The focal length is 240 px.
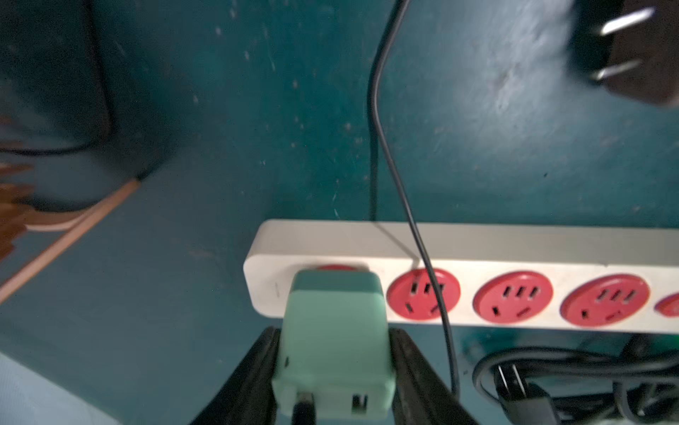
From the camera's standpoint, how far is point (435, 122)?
0.335ft

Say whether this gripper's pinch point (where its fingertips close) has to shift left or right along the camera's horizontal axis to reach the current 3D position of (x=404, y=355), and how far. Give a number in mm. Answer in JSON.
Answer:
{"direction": "right", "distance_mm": 22}

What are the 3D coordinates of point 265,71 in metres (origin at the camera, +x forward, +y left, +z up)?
(0.093, 0.028, 0.049)

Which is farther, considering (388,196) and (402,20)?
(388,196)

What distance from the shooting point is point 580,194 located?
0.392 ft

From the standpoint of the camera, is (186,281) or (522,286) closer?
(522,286)

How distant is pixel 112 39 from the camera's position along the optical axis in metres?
0.089

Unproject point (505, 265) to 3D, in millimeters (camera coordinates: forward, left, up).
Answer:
(113, -81, -27)

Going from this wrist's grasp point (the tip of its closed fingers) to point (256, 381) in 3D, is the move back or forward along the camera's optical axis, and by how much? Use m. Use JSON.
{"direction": "back", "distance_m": 0.022}

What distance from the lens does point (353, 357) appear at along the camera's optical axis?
0.081 meters

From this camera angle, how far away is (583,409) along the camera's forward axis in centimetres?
22.9

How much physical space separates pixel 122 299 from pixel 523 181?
0.278m

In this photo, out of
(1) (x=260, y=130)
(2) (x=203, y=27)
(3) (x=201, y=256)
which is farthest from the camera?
(3) (x=201, y=256)

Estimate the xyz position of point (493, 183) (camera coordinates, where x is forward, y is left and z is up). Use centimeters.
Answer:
(11.8, -7.8, 1.0)

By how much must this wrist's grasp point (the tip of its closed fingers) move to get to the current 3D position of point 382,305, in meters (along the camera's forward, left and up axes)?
(0.003, -0.019, 0.012)

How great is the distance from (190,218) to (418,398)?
13.5 centimetres

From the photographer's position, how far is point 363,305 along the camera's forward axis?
96mm

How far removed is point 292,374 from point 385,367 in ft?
0.101

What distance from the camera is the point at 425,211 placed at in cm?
12.8

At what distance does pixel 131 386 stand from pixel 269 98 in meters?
0.379

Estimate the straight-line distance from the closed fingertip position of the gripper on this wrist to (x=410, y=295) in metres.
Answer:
0.046

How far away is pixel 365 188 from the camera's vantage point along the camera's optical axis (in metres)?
0.121

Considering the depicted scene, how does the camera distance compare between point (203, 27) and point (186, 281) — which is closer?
point (203, 27)

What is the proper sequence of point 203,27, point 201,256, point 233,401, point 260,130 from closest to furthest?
point 233,401 < point 203,27 < point 260,130 < point 201,256

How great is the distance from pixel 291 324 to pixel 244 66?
0.094 meters

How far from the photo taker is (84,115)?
4.12 inches

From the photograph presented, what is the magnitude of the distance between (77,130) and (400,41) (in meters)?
0.146
